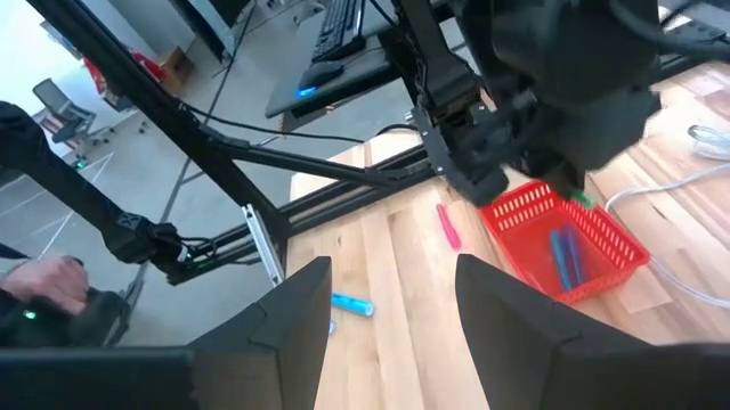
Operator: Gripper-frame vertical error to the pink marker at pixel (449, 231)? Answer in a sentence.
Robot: The gripper's vertical error to the pink marker at pixel (449, 231), expressed in its own frame, is 6.5 in down.
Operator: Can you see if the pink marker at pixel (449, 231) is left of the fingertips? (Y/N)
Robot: N
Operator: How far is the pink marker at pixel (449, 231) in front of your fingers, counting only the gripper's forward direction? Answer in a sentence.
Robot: To be level with the pink marker at pixel (449, 231), the gripper must still advance 15.6 in.
